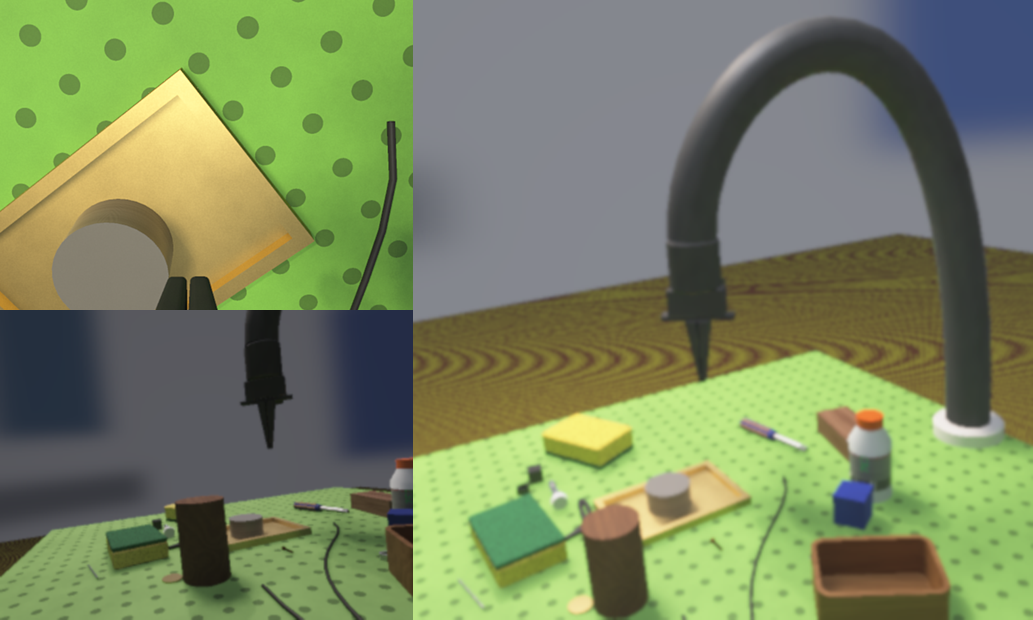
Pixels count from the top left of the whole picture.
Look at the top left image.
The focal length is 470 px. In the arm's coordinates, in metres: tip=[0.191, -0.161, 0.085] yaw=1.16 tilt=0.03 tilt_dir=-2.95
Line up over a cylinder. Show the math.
Cylinder: pixel (114, 261)
Spot straight below the gripper: (202, 136)
Offset right in the picture ~ -0.039 m
Offset up in the picture ~ -0.051 m
Picture right, in the arm's axes = (cos(yaw), sin(yaw)) = (cos(1.16), sin(1.16)) = (0.399, 0.917)
Picture up, in the arm's axes = (-sin(yaw), cos(yaw)) = (-0.917, 0.399)
Move = offset right * picture right + offset up * picture up = -0.039 * (0.399, 0.917) + (-0.051) * (-0.917, 0.399) = (0.031, -0.056) m
New position = tip + move = (0.191, -0.161) + (0.031, -0.056) = (0.222, -0.217) m
Length of the move = sqrt(0.031**2 + (-0.056)**2) = 0.064 m
Lined up already (within 0.02 m)? 0.064 >= 0.02, so no
